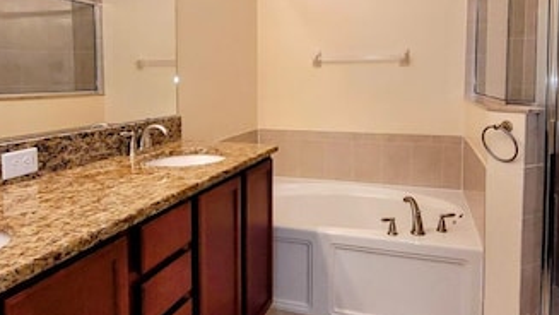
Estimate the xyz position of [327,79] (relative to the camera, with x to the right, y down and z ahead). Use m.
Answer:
(0.32, -0.54, 2.91)

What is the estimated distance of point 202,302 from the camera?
147 centimetres

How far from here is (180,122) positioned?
7.17 ft

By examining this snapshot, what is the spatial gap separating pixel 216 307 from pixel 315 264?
2.69 feet

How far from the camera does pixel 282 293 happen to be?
7.87 feet

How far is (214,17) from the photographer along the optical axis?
2413 mm

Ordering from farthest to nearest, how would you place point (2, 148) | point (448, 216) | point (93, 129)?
1. point (448, 216)
2. point (93, 129)
3. point (2, 148)

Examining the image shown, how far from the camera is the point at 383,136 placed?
2.87 meters

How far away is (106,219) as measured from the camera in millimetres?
1001

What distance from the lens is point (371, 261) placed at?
2.21 meters

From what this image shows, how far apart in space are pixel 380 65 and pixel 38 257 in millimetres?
2410

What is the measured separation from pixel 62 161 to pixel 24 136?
0.16 m

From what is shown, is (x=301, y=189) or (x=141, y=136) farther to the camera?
(x=301, y=189)

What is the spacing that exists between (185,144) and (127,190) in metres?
0.87

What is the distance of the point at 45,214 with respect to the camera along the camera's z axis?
1.03m

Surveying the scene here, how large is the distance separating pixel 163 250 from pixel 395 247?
1.27m

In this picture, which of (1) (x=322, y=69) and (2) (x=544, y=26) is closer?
(2) (x=544, y=26)

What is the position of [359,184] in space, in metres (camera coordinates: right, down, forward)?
(0.53, 0.16, 2.95)

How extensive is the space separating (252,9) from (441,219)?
1.77 meters

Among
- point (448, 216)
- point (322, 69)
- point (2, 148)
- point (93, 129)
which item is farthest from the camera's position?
point (322, 69)

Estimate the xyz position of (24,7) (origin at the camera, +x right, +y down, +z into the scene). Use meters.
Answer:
(-0.86, -0.51, 1.37)

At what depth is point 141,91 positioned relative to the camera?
6.30 feet

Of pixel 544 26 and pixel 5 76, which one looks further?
pixel 544 26
